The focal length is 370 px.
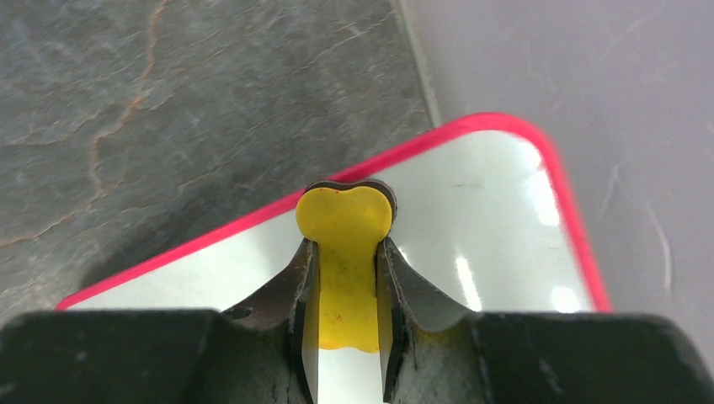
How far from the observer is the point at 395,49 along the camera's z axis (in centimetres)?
33.3

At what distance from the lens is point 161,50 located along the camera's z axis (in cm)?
25.7

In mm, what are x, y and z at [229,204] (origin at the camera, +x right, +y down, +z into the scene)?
(-99, 1, 287)

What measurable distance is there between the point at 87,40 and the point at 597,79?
34.8cm

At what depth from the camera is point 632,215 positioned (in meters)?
0.268

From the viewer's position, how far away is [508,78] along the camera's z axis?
0.317 m

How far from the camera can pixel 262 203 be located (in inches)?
11.74

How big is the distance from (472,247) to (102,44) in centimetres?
26.8

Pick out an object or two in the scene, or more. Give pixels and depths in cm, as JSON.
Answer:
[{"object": "yellow eraser", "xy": [343, 215], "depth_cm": 13.4}]

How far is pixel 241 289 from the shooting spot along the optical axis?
184 millimetres

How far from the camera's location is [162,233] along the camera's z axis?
270mm

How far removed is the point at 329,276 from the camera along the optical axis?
0.138 meters

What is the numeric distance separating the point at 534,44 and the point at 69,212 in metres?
0.361

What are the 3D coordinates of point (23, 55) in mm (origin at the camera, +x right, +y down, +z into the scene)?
(-208, -92, 226)

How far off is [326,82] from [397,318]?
0.877 ft

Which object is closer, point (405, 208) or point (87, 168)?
point (405, 208)

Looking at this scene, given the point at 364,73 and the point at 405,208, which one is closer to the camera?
the point at 405,208
